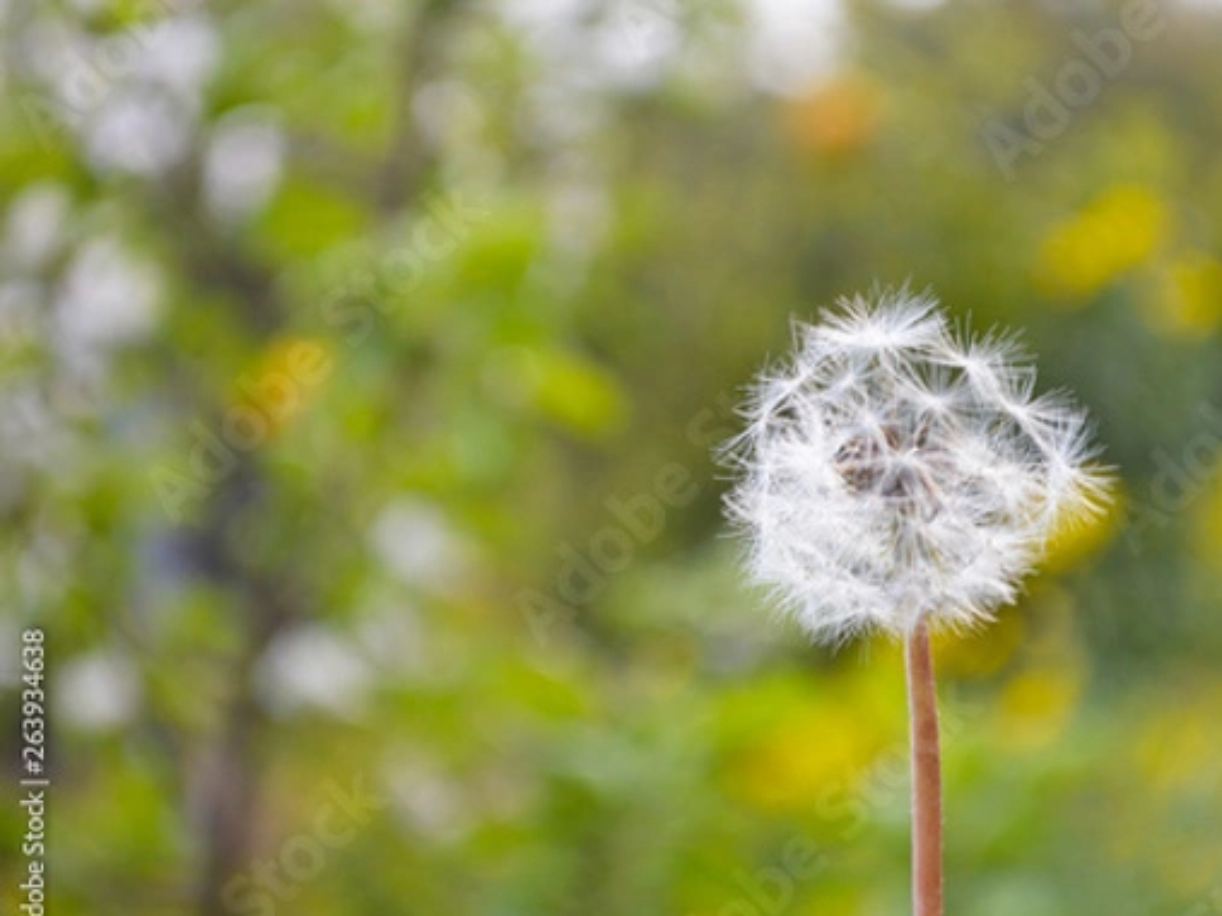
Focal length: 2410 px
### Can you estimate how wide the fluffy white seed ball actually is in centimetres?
4.2cm

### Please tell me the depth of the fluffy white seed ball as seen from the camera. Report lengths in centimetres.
26.9cm

